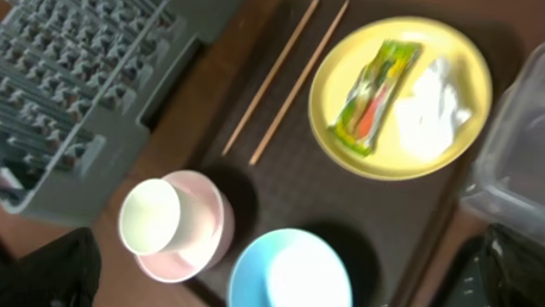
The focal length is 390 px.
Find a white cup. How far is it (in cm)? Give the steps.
Position in the image: (164, 217)
Endpoints: (119, 221), (211, 208)
Size in the image = sqrt((211 - 119)^2 + (221 - 208)^2) = 93 px
Physical size ≈ 9.6 cm
Distance from the camera = focal length * physical size / size in the image = 390 * 9.6 / 93 = 40.3 cm
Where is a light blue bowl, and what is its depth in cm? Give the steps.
Position in the image: (289, 292)
Endpoints: (230, 281), (349, 281)
Size in the image = 349 - 230 = 119 px
Physical size ≈ 11.5 cm
Distance from the camera = focal length * physical size / size in the image = 390 * 11.5 / 119 = 37.7 cm
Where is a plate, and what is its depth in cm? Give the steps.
Position in the image: (389, 163)
Endpoints: (309, 121), (489, 76)
Size in the image = sqrt((489 - 309)^2 + (121 - 76)^2) = 186 px
Physical size ≈ 18.9 cm
Distance from the camera = focal length * physical size / size in the image = 390 * 18.9 / 186 = 39.6 cm
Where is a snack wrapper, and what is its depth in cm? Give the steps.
Position in the image: (355, 127)
Endpoints: (347, 146), (399, 42)
Size in the image = sqrt((399 - 347)^2 + (146 - 42)^2) = 116 px
Physical size ≈ 13.4 cm
Distance from the camera = focal length * physical size / size in the image = 390 * 13.4 / 116 = 45.1 cm
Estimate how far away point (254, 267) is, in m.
0.389
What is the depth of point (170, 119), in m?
0.549
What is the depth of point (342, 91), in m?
0.452
